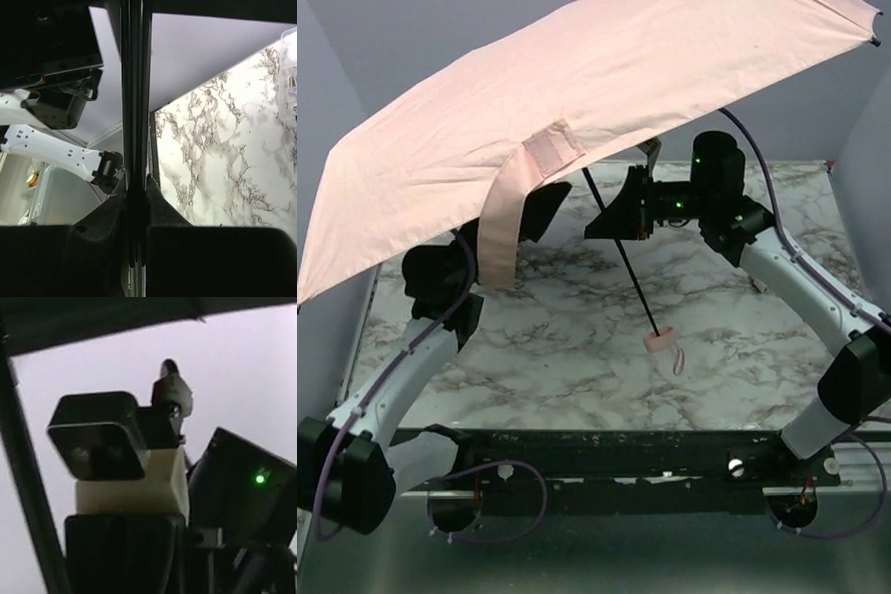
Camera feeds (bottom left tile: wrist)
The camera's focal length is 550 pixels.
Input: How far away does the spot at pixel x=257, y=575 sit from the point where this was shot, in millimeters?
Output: 337 millimeters.
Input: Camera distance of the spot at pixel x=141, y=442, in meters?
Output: 0.265 meters.
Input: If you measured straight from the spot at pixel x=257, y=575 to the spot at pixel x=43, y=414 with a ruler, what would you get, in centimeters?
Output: 66.6 centimeters.
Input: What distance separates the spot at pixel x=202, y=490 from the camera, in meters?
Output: 0.326 meters.
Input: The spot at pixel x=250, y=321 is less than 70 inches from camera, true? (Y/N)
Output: Y.
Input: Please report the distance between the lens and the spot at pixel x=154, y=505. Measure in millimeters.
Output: 266 millimeters.
